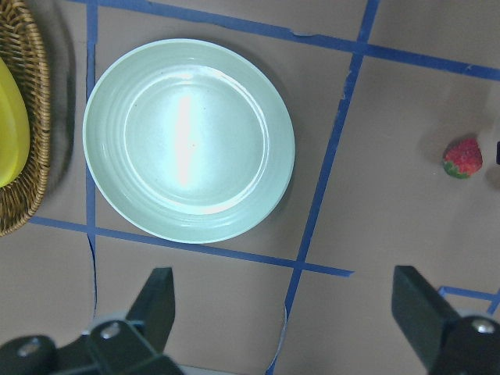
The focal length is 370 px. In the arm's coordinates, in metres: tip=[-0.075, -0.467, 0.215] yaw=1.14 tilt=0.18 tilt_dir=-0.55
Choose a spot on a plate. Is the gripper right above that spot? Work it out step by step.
Plate: pixel (190, 144)
Where the gripper would land: (276, 146)
Offset right in the image: about -0.085 m
Offset up in the image: about 0.001 m
Image right, in the arm's axes = (cos(yaw), sin(yaw)) = (cos(1.14), sin(1.14)) = (0.418, 0.909)
Image up, in the arm's axes = (-sin(yaw), cos(yaw)) = (-0.909, 0.418)
Move = offset right * image right + offset up * image up = -0.085 * (0.418, 0.909) + 0.001 * (-0.909, 0.418) = (-0.036, -0.077) m
Target = tip + move = (-0.075, -0.467) + (-0.036, -0.077) = (-0.111, -0.544) m
Length of the move = sqrt((-0.036)^2 + (-0.077)^2) = 0.085 m
Lined up (within 0.02 m)? 0.085 >= 0.02, so no
